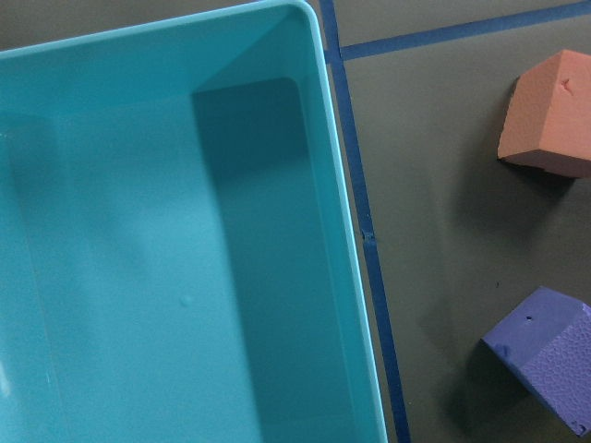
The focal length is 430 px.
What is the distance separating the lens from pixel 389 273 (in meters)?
0.324

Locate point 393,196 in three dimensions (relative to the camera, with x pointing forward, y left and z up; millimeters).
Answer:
(320, -73, 21)

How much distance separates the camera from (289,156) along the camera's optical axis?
1.046ft

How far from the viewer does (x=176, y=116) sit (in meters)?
0.318

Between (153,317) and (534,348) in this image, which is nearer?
(534,348)

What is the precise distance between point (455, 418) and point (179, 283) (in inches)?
9.27

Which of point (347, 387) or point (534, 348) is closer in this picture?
point (534, 348)

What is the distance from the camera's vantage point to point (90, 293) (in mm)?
327

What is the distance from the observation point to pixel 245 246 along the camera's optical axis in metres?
0.323

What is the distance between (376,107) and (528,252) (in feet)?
0.516

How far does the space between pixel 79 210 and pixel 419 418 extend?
0.996ft

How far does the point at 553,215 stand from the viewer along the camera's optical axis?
1.047 ft

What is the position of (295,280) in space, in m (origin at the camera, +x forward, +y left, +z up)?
(0.324, 0.001, -0.042)

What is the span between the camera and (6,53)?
21.5 cm

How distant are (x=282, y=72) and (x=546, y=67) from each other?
173 mm

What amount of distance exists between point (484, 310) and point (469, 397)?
68 mm

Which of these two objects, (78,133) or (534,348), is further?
(78,133)

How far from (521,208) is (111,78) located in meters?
0.298

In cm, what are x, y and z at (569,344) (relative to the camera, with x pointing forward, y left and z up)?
(27.0, -17.2, -7.6)

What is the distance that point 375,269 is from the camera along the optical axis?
0.324 metres

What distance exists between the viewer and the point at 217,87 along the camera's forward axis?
31.3 cm
